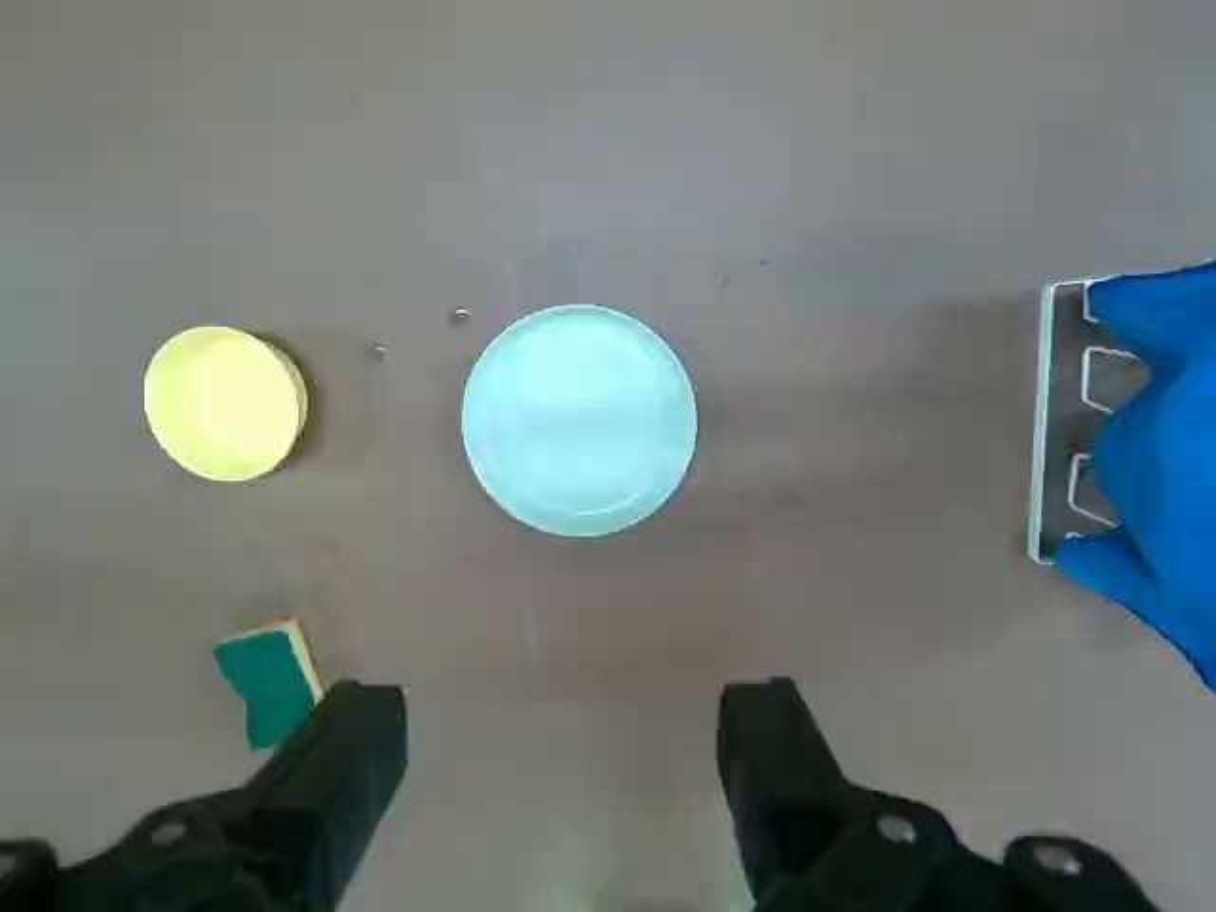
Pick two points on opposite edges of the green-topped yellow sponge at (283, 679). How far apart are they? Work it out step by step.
Actual size ≈ 6.9 cm
Edge pixels: (240, 697), (314, 667)
Apparent size = √((314 - 240)² + (697 - 667)²) = 80 px
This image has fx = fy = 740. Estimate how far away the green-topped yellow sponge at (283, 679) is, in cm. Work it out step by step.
Depth = focal length × actual size / apparent size = 740 × 6.9 / 80 = 63.8 cm
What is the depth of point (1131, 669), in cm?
63.3
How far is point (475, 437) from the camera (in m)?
0.586
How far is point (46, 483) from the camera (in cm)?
61.6
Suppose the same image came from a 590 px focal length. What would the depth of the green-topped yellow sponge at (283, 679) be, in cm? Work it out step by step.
Depth = focal length × actual size / apparent size = 590 × 6.9 / 80 = 50.9 cm
